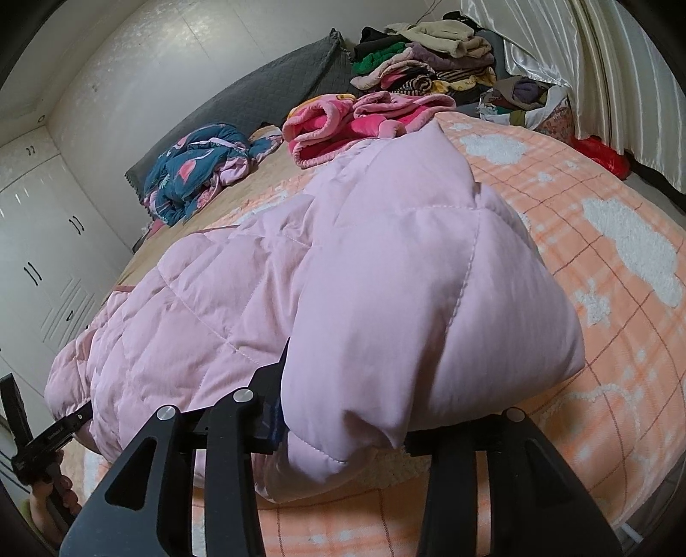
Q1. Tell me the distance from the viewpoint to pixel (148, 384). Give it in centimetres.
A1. approx. 13.4 cm

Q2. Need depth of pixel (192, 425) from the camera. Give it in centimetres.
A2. approx. 6.6 cm

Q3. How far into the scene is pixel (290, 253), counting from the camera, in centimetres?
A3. approx. 15.4 cm

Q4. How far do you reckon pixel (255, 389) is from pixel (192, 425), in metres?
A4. approx. 0.026 m

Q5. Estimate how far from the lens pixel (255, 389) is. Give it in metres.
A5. approx. 0.079 m

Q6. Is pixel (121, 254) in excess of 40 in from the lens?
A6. yep

